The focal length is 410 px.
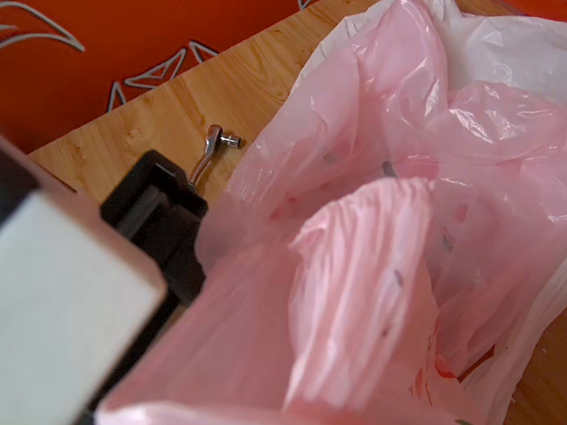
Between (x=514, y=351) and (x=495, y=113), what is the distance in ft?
0.751

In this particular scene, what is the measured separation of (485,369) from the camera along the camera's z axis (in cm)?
33.0

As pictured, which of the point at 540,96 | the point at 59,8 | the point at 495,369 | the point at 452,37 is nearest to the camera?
the point at 495,369

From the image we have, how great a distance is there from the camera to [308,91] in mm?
448

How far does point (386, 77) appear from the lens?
1.502 ft

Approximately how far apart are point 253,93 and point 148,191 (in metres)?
0.480

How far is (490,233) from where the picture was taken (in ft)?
1.264

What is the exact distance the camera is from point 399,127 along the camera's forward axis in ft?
1.507

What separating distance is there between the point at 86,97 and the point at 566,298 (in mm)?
677

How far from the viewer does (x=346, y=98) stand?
438 millimetres

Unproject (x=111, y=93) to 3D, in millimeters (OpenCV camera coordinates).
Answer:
(-272, -173, 671)

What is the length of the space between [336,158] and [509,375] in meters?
0.252

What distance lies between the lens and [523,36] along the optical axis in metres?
0.475

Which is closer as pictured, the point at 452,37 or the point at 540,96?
the point at 540,96

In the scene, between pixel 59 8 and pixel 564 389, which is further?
pixel 59 8

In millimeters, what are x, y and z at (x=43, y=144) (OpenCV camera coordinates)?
(-379, -98, 662)

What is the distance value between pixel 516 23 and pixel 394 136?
7.58 inches

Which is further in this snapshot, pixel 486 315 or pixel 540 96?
pixel 540 96

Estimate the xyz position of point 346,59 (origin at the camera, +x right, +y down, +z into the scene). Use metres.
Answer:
(0.069, -0.152, 0.452)

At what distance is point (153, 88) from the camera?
2.299 feet

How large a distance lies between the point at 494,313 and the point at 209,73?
1.650ft

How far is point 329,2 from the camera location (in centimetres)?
69.0

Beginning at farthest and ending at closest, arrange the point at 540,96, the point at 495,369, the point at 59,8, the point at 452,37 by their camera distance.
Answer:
1. the point at 59,8
2. the point at 452,37
3. the point at 540,96
4. the point at 495,369
